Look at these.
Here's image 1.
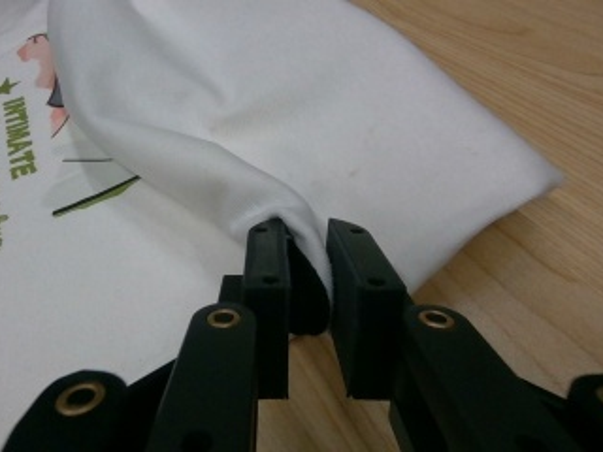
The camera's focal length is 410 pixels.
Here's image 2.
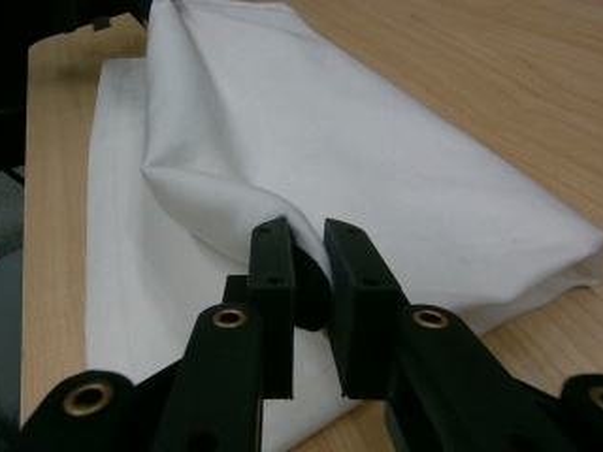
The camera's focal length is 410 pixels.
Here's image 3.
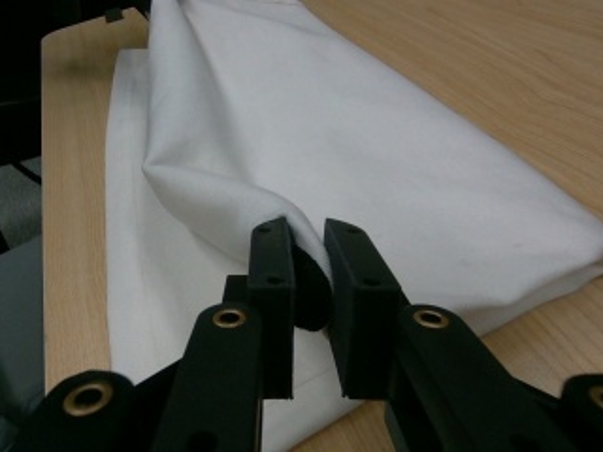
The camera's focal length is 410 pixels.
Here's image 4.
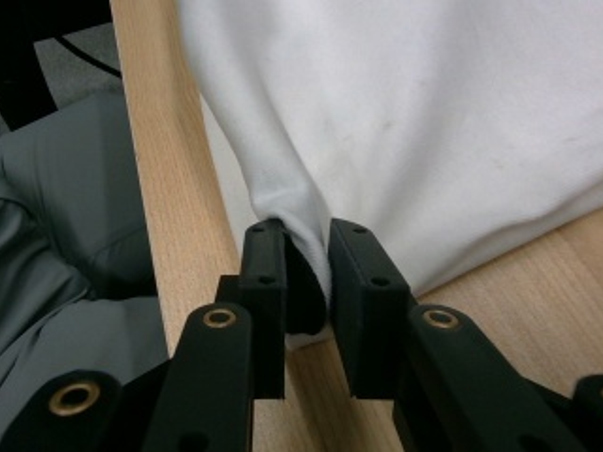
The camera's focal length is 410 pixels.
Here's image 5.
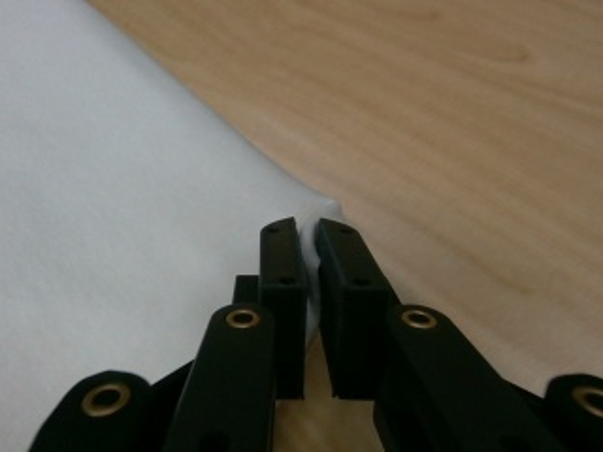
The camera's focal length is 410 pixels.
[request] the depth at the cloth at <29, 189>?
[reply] Its depth is about 130 mm.
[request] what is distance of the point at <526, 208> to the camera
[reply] It's about 138 mm away.
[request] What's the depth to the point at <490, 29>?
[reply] Roughly 184 mm from the viewpoint.
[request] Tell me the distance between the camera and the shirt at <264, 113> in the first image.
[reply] The depth is 145 mm.
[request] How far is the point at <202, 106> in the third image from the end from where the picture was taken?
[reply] 219 mm from the camera.
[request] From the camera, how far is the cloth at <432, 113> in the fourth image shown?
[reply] 121 mm from the camera.
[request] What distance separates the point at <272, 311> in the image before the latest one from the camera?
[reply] 72 mm, roughly.
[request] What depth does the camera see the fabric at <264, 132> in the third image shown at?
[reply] Around 232 mm.
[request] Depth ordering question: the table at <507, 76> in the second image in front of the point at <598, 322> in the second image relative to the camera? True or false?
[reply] False
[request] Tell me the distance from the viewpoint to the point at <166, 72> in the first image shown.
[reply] Somewhere near 165 mm.
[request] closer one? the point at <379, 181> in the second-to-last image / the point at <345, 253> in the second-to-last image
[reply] The point at <345, 253> in the second-to-last image, it seems.
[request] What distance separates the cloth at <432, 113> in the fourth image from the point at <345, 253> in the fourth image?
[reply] Best guess: 60 mm.
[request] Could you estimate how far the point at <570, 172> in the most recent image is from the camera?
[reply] I'd estimate 145 mm.
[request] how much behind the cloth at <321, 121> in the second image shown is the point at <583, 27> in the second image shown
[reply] About 95 mm further away.
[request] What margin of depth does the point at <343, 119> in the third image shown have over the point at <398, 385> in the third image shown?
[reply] Around 156 mm deeper.
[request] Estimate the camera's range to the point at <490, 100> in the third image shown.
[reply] About 266 mm.
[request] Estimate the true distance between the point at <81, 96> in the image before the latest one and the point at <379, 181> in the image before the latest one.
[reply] Just about 1441 mm.
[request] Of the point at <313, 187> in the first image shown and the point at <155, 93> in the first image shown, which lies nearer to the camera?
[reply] The point at <313, 187> in the first image shown is the nearer one.
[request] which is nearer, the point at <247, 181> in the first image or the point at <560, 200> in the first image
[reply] The point at <247, 181> in the first image is closer to the camera.
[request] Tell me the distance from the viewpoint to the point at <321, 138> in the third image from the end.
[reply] The depth is 224 mm.
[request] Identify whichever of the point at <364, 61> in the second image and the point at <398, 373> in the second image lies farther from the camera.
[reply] That's the point at <364, 61> in the second image.
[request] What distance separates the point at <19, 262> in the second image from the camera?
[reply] Around 392 mm.
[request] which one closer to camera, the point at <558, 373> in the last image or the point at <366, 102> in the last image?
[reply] The point at <558, 373> in the last image, by the look of it.
